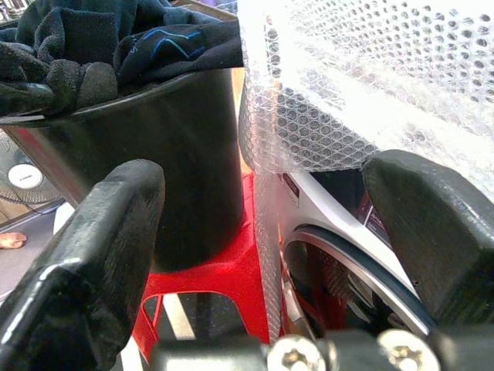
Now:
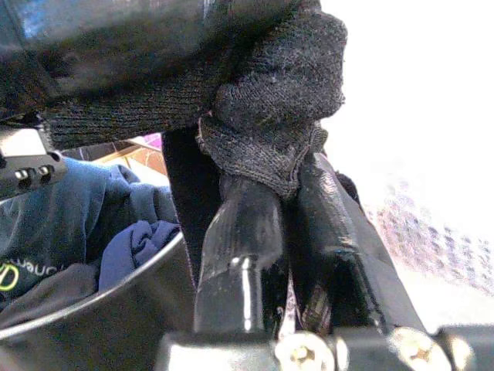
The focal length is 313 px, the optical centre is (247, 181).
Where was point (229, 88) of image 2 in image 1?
moved
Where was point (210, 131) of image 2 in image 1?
moved
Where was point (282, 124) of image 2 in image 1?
moved
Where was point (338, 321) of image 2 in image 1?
on the gripper
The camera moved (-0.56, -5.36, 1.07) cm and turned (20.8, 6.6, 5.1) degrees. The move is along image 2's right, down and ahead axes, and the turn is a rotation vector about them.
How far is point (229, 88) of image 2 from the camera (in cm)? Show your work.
In image 1: it moved, so can't triangulate
Estimated depth ≈ 6.7 cm
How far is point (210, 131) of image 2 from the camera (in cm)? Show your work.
In image 1: it moved, so can't triangulate
Estimated depth ≈ 7.3 cm
